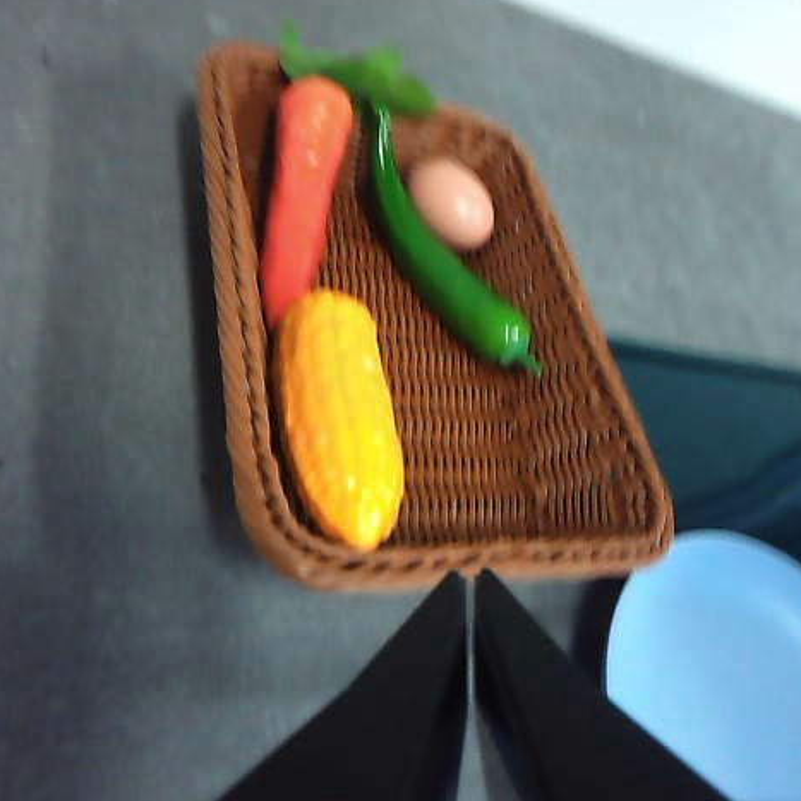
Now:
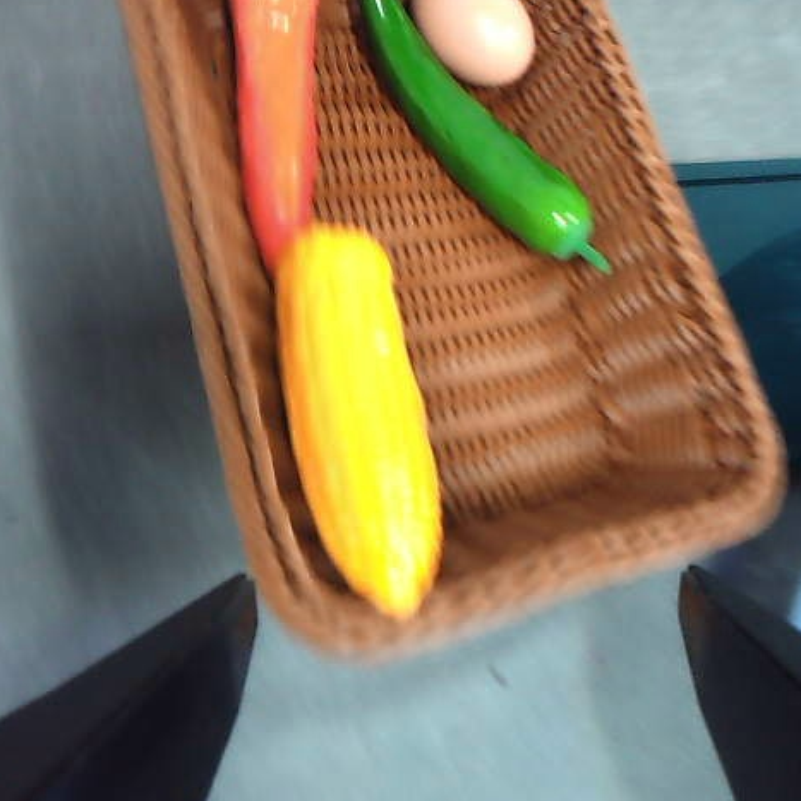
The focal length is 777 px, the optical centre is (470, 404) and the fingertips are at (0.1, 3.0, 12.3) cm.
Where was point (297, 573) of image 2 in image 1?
[279, 503]
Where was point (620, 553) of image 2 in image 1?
[544, 558]
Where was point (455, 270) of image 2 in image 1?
[418, 362]
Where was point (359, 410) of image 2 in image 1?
[347, 401]
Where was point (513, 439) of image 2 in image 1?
[455, 496]
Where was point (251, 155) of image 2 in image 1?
[275, 242]
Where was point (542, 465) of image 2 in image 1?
[476, 521]
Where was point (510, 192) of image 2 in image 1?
[469, 309]
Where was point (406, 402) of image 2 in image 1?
[383, 403]
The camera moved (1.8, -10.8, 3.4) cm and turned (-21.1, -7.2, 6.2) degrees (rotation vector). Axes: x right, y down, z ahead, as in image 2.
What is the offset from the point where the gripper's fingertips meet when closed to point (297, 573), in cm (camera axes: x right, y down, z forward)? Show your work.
Match in image 1: (279, 503)
Lens distortion: small
Without the rotation = (279, 503) rotated by (21.1, 7.2, -6.2) degrees = (374, 229)
Disparity in y = 229 - 573 = -344 px
Pixels from centre = 229 - 404 = -175 px
Depth = (focal length * move down - pixels from centre * move ahead) / disparity = (777 * (-10.8) - (-175) * 3.4) / (-344) = (-8391.6 - (-595)) / (-344) = -7796.6 / (-344) = 22.7 cm
Right of the camera = (x - centre x) * depth / focal length = (297 - 470) * 22.7 / 777 = -5.1 cm
Down from the camera = (y - centre y) * depth / focal length = (573 - 404) * 22.7 / 777 = 4.9 cm
Offset = (right, down, depth) - fingertips = (-5.1, 4.9, 22.7) - (0.1, 3.0, 12.3) = (-5.2, 1.9, 10.4) cm
Is that point where the fingertips would close? no
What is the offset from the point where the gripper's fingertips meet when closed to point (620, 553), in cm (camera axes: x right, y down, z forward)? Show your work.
Match in image 1: (544, 558)
Lens distortion: small
Without the rotation = (544, 558) rotated by (21.1, 7.2, -6.2) degrees = (646, 254)
Disparity in y = 254 - 553 = -299 px
Pixels from centre = 254 - 404 = -150 px
Depth = (focal length * move down - pixels from centre * move ahead) / disparity = (777 * (-10.8) - (-150) * 3.4) / (-299) = (-8391.6 - (-510)) / (-299) = -7881.6 / (-299) = 26.4 cm
Right of the camera = (x - centre x) * depth / focal length = (620 - 470) * 26.4 / 777 = 5.1 cm
Down from the camera = (y - centre y) * depth / focal length = (553 - 404) * 26.4 / 777 = 5.1 cm
Offset = (right, down, depth) - fingertips = (5.1, 5.1, 26.4) - (0.1, 3.0, 12.3) = (5.0, 2.1, 14.1) cm
Is that point where the fingertips would close? no
